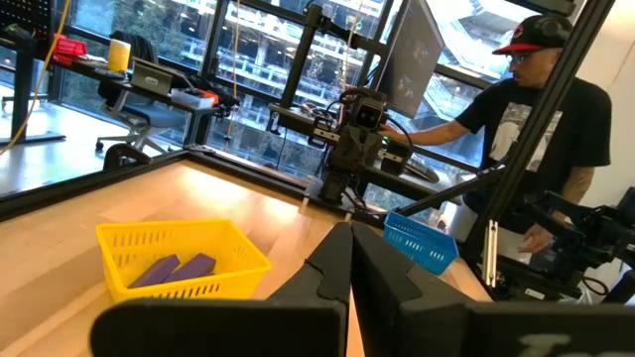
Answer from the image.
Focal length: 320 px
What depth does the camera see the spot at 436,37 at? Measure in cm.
127.3 centimetres.
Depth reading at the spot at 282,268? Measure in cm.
47.6 centimetres.
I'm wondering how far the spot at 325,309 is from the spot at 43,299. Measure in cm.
37.9 centimetres.
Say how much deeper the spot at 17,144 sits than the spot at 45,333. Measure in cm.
218.1 centimetres.
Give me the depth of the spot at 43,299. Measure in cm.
29.5 centimetres.
